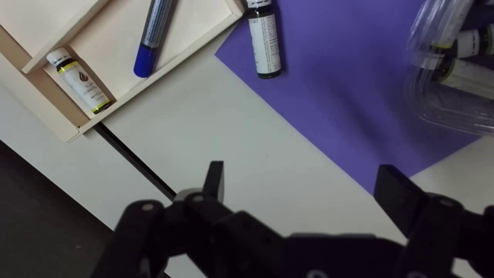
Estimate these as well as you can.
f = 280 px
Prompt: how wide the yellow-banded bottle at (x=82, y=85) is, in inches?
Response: Roughly 1.0 in.

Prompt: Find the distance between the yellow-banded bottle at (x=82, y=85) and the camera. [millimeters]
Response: Roughly 329 mm.

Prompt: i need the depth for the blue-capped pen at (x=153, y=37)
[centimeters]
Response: Roughly 28.9 cm.

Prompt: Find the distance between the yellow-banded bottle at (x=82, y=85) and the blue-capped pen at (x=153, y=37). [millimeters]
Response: Roughly 113 mm.

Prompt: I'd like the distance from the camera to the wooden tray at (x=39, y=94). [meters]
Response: Roughly 0.338 m.

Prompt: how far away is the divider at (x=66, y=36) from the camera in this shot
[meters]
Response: Roughly 0.310 m.

